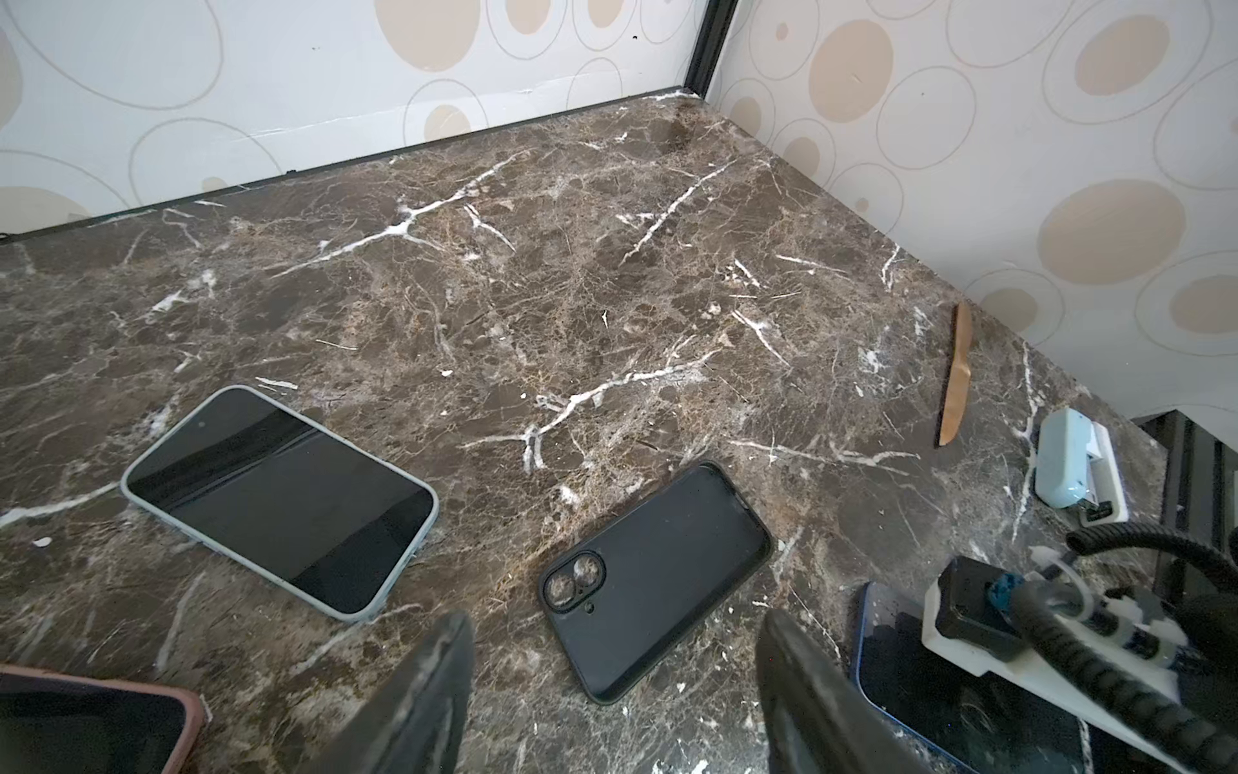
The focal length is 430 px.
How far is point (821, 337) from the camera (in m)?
0.42
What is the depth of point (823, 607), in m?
0.28
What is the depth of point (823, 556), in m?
0.30
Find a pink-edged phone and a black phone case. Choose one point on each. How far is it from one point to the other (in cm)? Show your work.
Pink-edged phone: at (135, 718), depth ≈ 18.3 cm
Black phone case: at (677, 555), depth ≈ 27.8 cm
Offset in the image plane ≈ 24.5 cm
Depth offset = 27.8 − 18.3 = 9.5 cm
Distance = √(offset in the image plane² + depth offset²) = √(24.5² + 9.5²) = 26.3 cm
